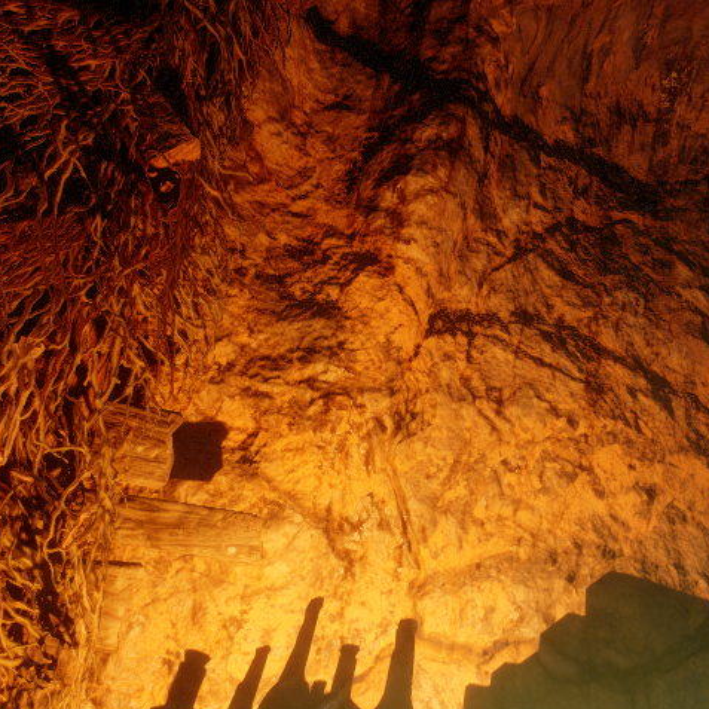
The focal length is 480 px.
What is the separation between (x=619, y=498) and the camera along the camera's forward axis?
2.38 metres

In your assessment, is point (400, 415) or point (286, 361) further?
point (400, 415)

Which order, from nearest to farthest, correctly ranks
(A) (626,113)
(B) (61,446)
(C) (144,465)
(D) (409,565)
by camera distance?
(B) (61,446) < (C) (144,465) < (D) (409,565) < (A) (626,113)

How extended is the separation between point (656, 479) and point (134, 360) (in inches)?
99.9

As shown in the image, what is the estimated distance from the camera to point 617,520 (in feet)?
7.75

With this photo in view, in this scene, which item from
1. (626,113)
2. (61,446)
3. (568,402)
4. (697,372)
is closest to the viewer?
(61,446)

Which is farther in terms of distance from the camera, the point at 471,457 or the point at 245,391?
the point at 471,457

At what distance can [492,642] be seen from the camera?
7.20ft

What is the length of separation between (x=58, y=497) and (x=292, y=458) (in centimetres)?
83

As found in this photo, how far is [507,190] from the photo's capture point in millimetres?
2413

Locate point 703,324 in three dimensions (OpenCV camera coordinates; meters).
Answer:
(1.92, -0.16, 2.57)

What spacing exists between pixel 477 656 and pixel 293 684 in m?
0.87

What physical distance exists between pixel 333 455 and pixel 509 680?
1.42 metres

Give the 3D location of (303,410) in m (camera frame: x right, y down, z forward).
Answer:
(-0.20, 0.23, 1.92)

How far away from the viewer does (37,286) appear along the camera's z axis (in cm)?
130

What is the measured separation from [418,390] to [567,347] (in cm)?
85

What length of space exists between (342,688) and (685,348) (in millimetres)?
2481

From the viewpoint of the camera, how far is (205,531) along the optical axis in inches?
61.6

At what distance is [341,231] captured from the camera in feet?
6.84

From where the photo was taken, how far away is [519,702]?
214 cm

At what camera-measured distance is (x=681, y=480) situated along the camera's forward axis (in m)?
2.47

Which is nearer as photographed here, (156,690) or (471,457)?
(156,690)

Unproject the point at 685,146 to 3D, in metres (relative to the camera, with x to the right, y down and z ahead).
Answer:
(1.95, -1.21, 2.81)
